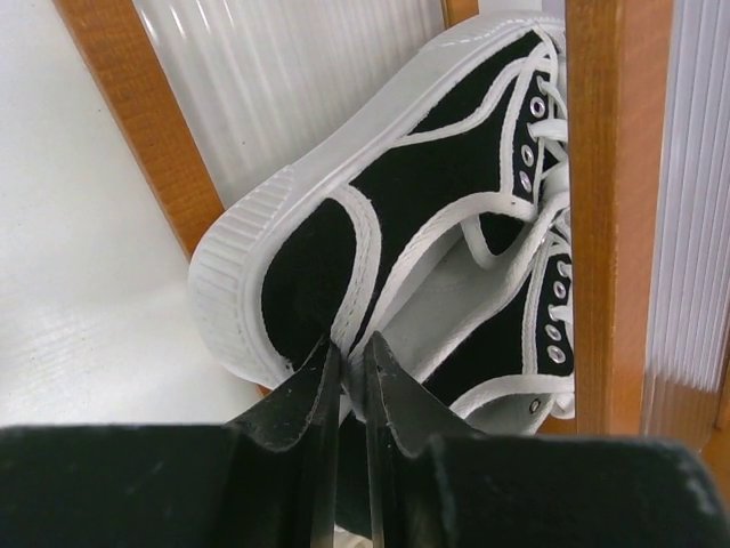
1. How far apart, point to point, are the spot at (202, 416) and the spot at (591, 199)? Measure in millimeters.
195
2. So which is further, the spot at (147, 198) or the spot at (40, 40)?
spot at (147, 198)
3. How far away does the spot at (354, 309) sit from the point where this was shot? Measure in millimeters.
124
